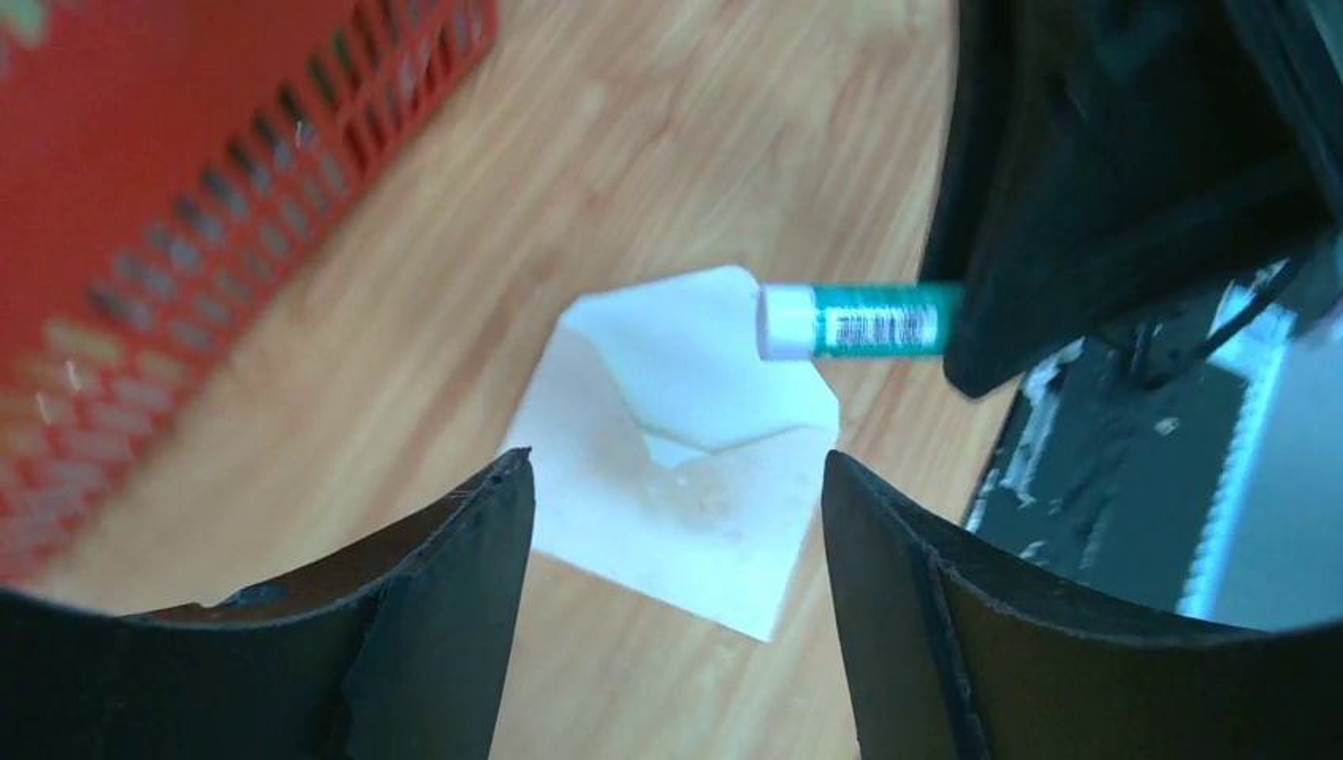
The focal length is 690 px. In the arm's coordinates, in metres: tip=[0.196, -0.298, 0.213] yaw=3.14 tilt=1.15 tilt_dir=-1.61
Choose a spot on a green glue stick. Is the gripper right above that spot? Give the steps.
Green glue stick: pixel (817, 320)
Where the gripper would land: (645, 524)
Error right in the image ≈ 0.034 m
Error up in the image ≈ 0.036 m
Image right, in the arm's axes = (cos(yaw), sin(yaw)) = (cos(3.14), sin(3.14)) = (-1.000, 0.002)
Image up, in the arm's axes = (-sin(yaw), cos(yaw)) = (-0.002, -1.000)
Move = error right × image right + error up × image up = 0.034 × (-1.000, 0.002) + 0.036 × (-0.002, -1.000) = (-0.034, -0.036) m
Goal = tip + move = (0.196, -0.298) + (-0.034, -0.036) = (0.162, -0.334) m
Distance to move = √((-0.034)² + (-0.036)²) = 0.050 m
Lined up (within 0.02 m)? 0.050 ≥ 0.02, so no
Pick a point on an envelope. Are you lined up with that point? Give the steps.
Envelope: pixel (678, 431)
Where the gripper would land: (645, 524)
Error right in the image ≈ 0.016 m
Error up in the image ≈ 0.047 m
Image right, in the arm's axes = (cos(yaw), sin(yaw)) = (cos(3.14), sin(3.14)) = (-1.000, 0.002)
Image up, in the arm's axes = (-sin(yaw), cos(yaw)) = (-0.002, -1.000)
Move = error right × image right + error up × image up = 0.016 × (-1.000, 0.002) + 0.047 × (-0.002, -1.000) = (-0.016, -0.047) m
Goal = tip + move = (0.196, -0.298) + (-0.016, -0.047) = (0.180, -0.345) m
Distance to move = √((-0.016)² + (-0.047)²) = 0.050 m
Lined up (within 0.02 m)? 0.050 ≥ 0.02, so no
